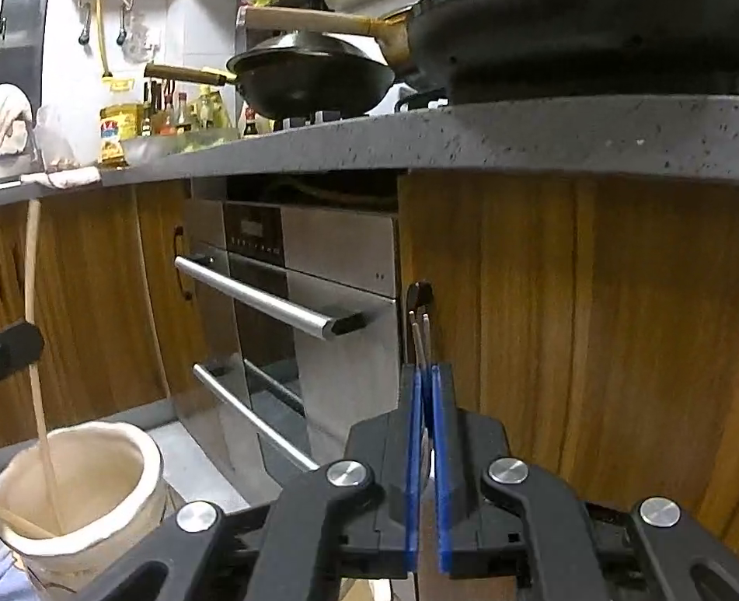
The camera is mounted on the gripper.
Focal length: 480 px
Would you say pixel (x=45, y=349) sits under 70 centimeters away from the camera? No
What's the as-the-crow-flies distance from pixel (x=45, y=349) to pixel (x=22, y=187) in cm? 43.2
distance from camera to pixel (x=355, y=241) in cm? 45.7
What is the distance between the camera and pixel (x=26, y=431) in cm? 108.0
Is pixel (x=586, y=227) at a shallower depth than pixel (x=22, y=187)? Yes
